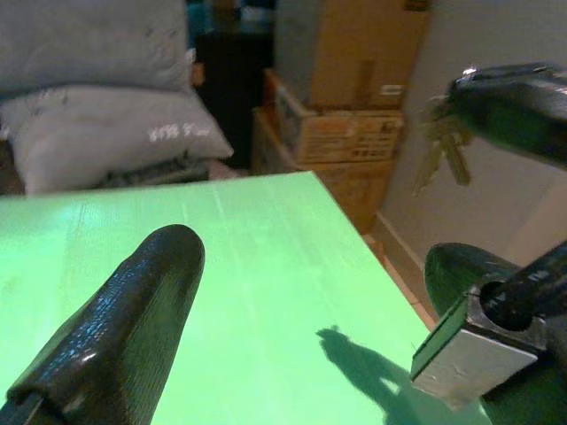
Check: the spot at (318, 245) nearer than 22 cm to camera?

No

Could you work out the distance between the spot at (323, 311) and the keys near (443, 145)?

Around 22.3 cm.

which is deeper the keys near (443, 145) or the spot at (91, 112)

The spot at (91, 112) is the more distant one.

